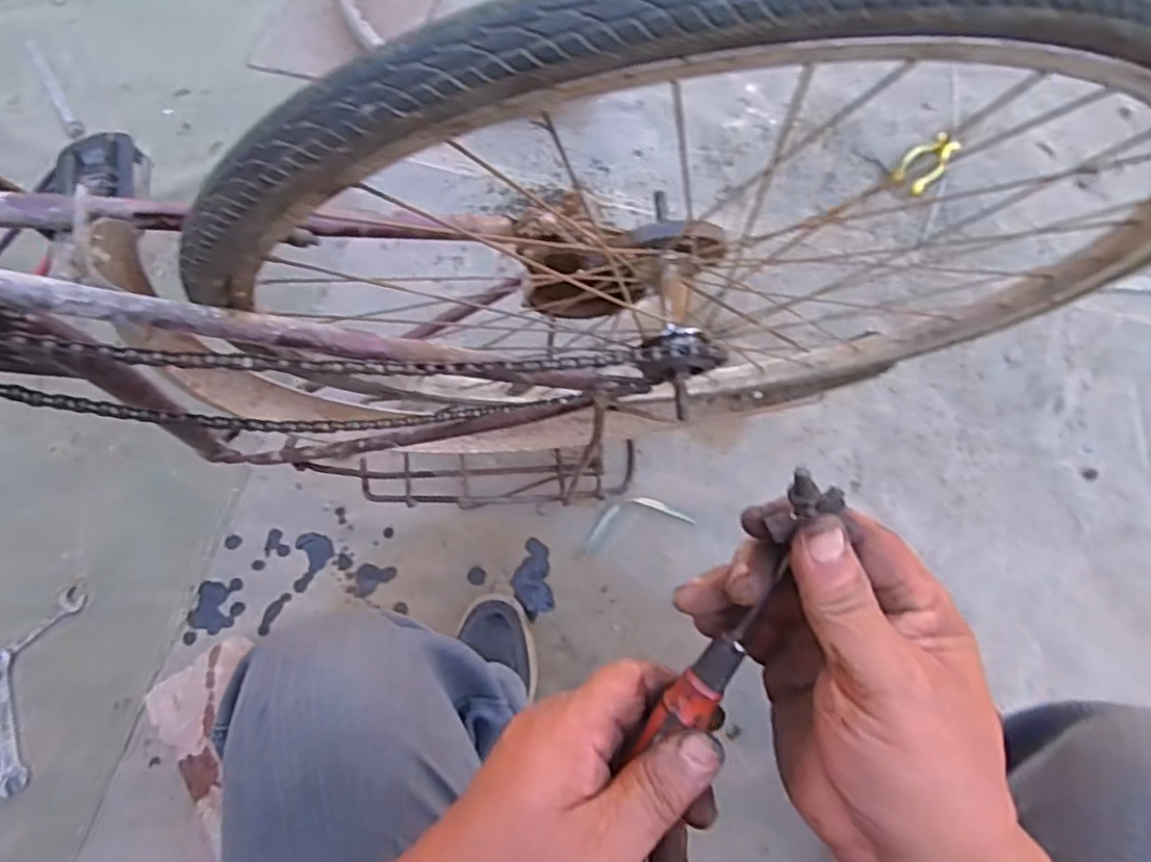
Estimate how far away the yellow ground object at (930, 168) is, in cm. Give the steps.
Opposite edges: (954, 137), (908, 194)
Actual span ≈ 10.7 cm
Span in the image = √((954 − 908)² + (194 − 137)²) = 73 px
Focal length ≈ 710 px
Distance from the camera = focal length × actual span ÷ span in the image = 710 × 10.7 ÷ 73 = 104.1 cm
